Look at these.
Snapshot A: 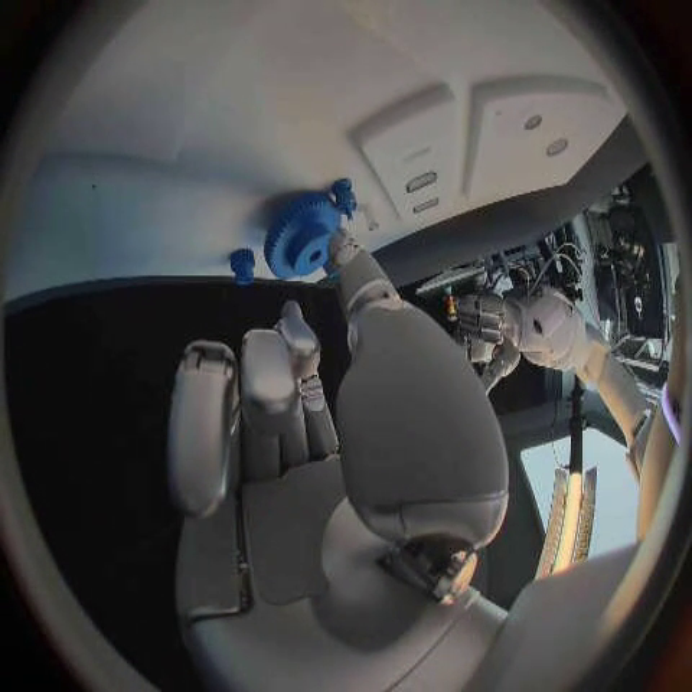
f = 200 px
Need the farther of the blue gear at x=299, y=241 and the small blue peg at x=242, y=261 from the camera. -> small blue peg
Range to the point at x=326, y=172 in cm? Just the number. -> 9.6
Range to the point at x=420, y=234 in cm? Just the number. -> 22.4
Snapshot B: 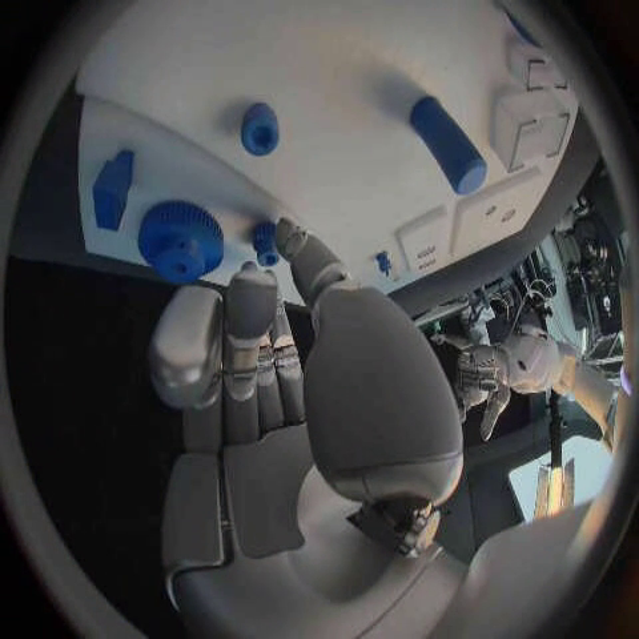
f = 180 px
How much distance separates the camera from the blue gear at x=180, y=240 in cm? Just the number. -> 8.5
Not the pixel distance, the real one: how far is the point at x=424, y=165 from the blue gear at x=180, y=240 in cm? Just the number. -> 15.8
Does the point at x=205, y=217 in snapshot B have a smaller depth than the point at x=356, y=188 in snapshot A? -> yes
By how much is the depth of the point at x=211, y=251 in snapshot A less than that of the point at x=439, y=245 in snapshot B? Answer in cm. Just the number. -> 4.9
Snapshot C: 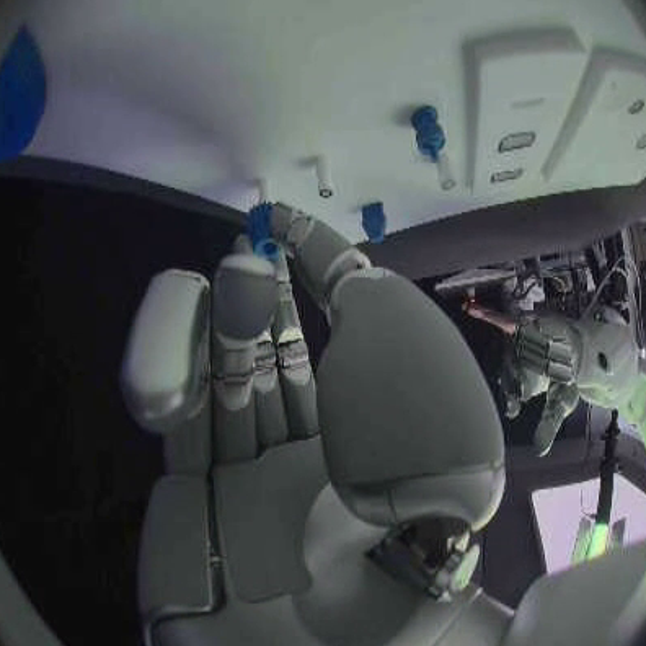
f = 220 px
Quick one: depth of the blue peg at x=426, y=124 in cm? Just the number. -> 7.8
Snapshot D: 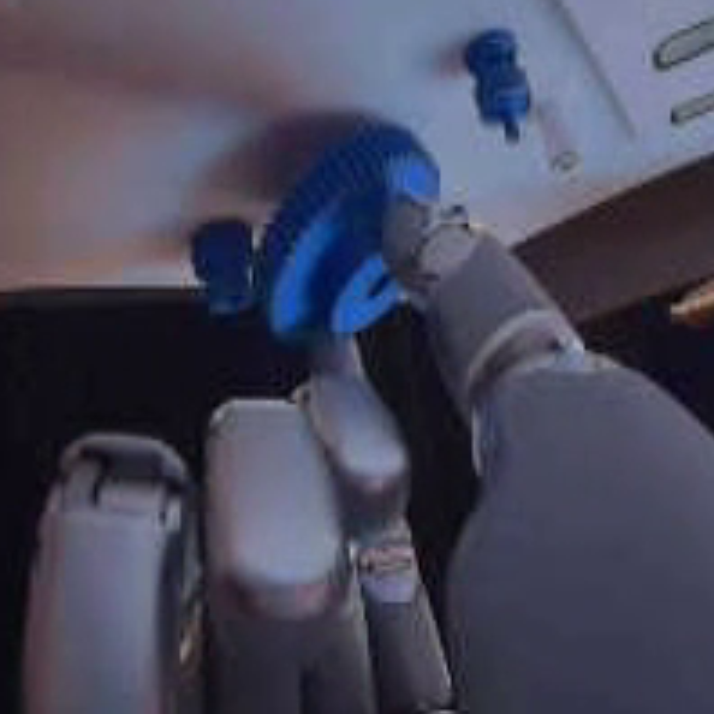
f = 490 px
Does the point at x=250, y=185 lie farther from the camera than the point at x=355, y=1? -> yes
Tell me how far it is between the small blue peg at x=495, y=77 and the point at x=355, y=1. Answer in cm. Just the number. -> 3.7
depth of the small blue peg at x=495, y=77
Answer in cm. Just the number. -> 10.6
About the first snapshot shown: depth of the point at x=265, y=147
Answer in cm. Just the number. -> 6.7
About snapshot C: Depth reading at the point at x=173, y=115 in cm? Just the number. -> 6.3
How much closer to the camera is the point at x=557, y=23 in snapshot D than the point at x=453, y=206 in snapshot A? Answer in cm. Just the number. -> 5.6
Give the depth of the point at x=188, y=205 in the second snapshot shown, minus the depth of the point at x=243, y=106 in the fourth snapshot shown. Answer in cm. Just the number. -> -3.1
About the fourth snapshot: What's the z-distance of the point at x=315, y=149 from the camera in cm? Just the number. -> 13.8
